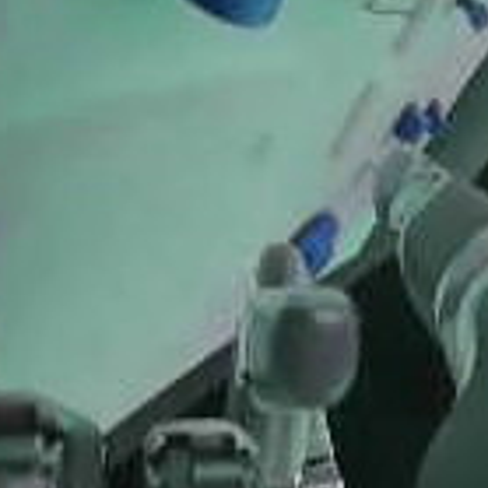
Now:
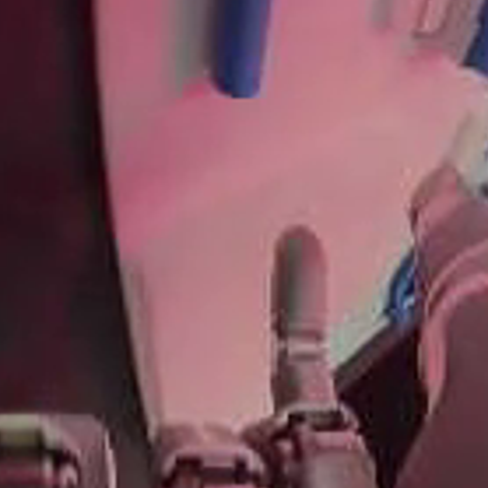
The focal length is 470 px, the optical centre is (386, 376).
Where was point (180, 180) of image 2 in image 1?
[17, 69]
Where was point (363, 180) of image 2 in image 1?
[247, 127]
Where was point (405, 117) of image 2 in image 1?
[301, 61]
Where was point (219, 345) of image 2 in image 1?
[66, 302]
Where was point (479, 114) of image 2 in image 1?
[384, 81]
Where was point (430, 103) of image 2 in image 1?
[330, 52]
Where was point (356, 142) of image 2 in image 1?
[241, 75]
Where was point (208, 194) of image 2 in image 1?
[53, 96]
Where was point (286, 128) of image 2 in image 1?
[156, 32]
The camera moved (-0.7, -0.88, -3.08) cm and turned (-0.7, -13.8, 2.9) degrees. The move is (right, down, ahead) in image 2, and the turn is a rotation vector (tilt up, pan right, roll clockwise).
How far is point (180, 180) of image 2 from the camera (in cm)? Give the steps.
Match in image 1: (17, 69)
Lens distortion: too large to triangulate
Estimated depth ≈ 13.8 cm
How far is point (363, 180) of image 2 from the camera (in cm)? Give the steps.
Match in image 1: (247, 127)
Lens distortion: too large to triangulate
Estimated depth ≈ 23.2 cm
